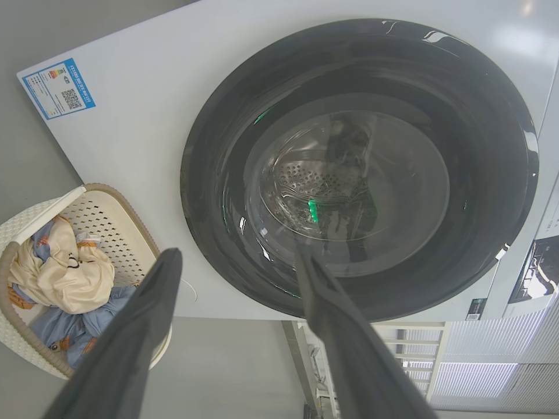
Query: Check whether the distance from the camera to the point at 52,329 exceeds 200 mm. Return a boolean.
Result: true
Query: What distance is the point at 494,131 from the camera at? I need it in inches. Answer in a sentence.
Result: The camera sees the point at 494,131 at a depth of 12.9 in.
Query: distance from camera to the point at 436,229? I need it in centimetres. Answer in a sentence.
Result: From the lens, the point at 436,229 is about 43.0 cm away.
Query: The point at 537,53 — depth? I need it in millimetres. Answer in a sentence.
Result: The point at 537,53 is at a depth of 303 mm.
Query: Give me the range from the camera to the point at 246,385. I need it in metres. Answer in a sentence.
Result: The point at 246,385 is at a depth of 1.120 m.
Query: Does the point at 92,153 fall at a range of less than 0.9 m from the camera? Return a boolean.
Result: true
